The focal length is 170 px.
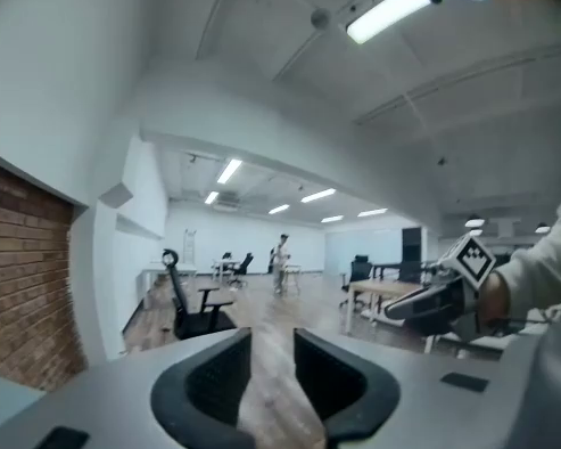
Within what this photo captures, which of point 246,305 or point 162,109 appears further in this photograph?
point 246,305

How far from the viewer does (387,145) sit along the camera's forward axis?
3.31 m

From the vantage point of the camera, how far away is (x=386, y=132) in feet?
9.81

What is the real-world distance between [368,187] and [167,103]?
9.773ft

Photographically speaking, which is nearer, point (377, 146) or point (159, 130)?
point (159, 130)

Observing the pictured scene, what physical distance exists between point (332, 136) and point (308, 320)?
3.02 meters

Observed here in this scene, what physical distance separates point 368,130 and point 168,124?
324.2 cm

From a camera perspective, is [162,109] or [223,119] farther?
[223,119]

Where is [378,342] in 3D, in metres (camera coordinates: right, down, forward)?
(1.341, 1.543, 1.820)

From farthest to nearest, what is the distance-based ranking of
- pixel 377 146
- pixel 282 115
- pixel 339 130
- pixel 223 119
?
pixel 377 146
pixel 339 130
pixel 282 115
pixel 223 119

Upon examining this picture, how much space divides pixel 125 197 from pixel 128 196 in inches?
0.90

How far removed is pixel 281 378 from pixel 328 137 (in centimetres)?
300.5

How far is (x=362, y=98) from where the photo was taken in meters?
2.29

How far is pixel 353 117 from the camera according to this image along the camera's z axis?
2720mm

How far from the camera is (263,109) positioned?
1.85 m

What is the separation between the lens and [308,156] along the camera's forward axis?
213.3cm

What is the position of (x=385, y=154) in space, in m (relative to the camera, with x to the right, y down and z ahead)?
(2.183, -1.506, 3.247)

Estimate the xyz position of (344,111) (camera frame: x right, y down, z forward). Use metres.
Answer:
(1.070, -1.925, 2.599)

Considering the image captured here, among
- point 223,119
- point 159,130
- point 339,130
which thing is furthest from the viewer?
point 339,130

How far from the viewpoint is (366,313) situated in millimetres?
2814

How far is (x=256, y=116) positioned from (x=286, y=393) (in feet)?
8.96

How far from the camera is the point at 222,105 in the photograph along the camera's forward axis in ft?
5.22

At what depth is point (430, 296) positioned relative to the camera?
190mm
